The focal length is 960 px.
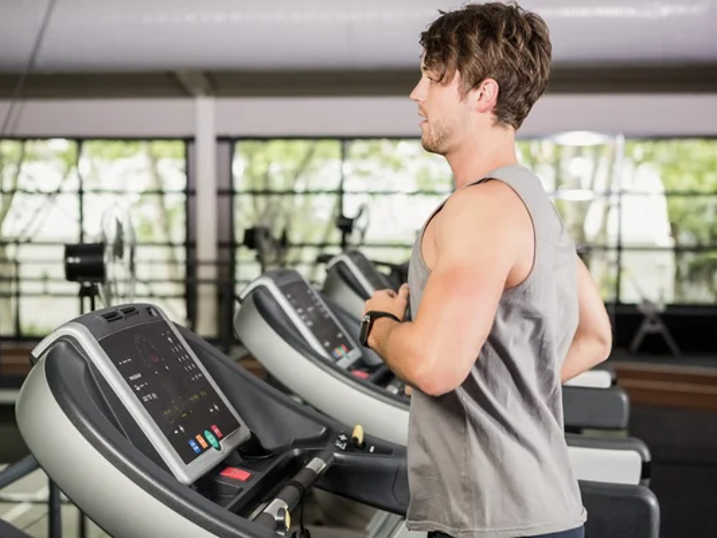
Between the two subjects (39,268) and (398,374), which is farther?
(39,268)

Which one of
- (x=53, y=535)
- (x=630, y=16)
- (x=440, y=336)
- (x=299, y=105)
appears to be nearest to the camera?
(x=440, y=336)

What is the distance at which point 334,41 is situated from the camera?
5172 millimetres

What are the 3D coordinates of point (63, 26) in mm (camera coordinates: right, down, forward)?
(-1634, -1347, 5331)

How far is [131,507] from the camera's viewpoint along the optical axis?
1242mm

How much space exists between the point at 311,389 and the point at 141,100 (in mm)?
8116

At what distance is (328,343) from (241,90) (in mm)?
7458

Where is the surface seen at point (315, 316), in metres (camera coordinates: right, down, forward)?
(-0.11, 0.13, 2.57)

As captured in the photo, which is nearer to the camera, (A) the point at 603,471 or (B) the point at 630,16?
(A) the point at 603,471

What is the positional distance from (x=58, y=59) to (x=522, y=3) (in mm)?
2629

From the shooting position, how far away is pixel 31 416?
1.27m

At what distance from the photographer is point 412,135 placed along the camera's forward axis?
9.52 meters

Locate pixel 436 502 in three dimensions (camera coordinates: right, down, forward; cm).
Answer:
(10, 29, 118)

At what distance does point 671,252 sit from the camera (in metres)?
9.62

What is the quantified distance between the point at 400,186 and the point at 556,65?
4.57 metres

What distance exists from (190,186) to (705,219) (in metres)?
5.21

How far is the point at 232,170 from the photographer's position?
9.71m

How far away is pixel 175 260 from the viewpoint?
10069 millimetres

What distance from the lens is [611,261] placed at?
31.4 ft

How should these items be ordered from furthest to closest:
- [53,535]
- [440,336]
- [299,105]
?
[299,105] > [53,535] > [440,336]

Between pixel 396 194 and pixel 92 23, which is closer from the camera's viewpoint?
pixel 92 23

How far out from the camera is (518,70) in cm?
117

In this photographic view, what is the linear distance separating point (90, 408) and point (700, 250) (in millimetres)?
9016
